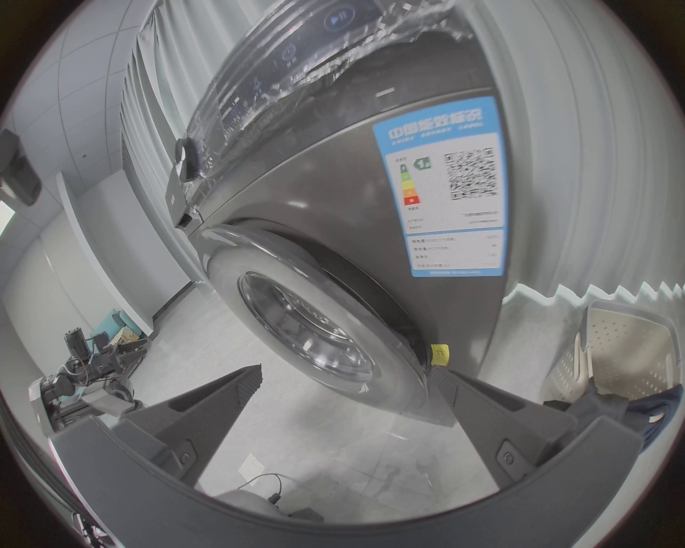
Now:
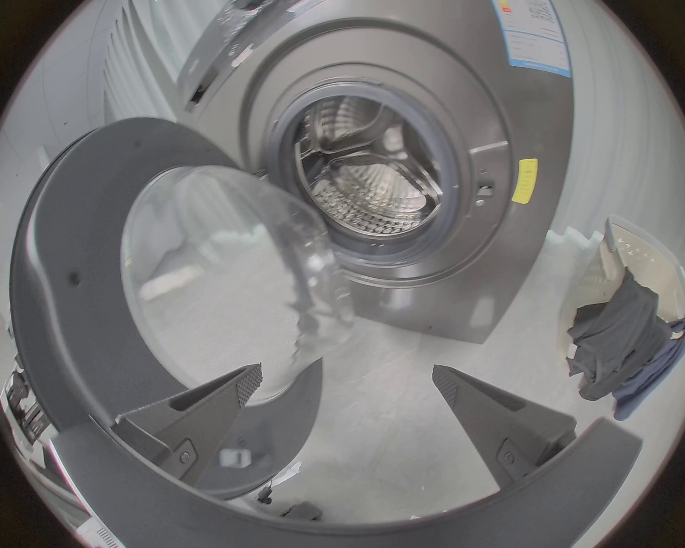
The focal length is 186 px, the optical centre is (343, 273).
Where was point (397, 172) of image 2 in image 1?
hidden
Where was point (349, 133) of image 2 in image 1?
hidden
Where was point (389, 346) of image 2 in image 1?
[367, 422]
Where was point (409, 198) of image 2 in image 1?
hidden
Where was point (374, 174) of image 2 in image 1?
hidden
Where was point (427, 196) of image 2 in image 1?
hidden
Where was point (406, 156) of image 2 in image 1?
hidden
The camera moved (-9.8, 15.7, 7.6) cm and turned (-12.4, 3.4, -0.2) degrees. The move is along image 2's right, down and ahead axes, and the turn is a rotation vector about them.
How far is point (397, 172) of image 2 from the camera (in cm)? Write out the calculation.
Match in image 1: hidden, so can't triangulate
Estimated depth: about 49.0 cm
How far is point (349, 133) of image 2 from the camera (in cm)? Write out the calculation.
Match in image 1: hidden, so can't triangulate
Estimated depth: about 46.0 cm
